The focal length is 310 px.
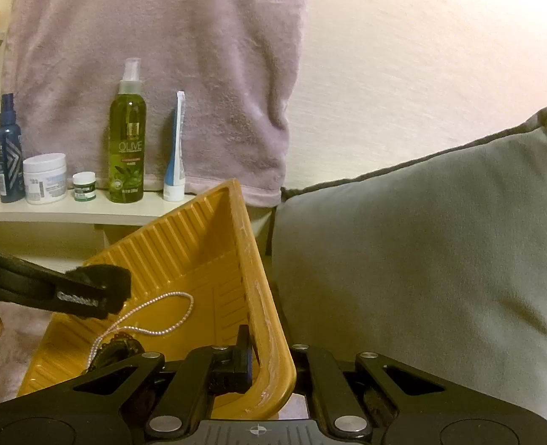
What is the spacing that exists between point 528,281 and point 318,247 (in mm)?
184

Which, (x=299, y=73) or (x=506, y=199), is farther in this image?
(x=299, y=73)

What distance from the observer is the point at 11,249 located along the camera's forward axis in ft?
1.226

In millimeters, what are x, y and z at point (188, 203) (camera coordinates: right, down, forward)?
(-84, -19, 308)

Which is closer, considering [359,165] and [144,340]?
[144,340]

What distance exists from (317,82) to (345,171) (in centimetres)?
14.5

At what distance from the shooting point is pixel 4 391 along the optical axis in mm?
167

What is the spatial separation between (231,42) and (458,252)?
330mm

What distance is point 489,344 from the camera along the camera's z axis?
0.146 m

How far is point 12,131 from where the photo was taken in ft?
0.948

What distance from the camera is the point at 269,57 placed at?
1.154ft

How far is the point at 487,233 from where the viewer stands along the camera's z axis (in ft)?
0.535

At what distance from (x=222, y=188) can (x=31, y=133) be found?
291 millimetres

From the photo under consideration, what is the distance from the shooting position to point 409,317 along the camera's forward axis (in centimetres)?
18.9

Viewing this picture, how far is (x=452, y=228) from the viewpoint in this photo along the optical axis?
18.2 centimetres

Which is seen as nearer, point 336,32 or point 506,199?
point 506,199

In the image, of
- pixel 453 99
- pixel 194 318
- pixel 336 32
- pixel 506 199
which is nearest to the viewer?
pixel 506 199

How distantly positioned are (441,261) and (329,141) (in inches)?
12.36

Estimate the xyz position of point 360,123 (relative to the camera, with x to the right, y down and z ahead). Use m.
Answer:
(0.133, -0.153, 0.456)

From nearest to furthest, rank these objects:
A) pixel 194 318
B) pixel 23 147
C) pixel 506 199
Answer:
pixel 506 199, pixel 194 318, pixel 23 147

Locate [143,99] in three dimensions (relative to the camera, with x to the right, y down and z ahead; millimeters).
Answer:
(-149, -147, 328)

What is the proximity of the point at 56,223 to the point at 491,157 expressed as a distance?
1.724ft

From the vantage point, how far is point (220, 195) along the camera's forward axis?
1.015 feet
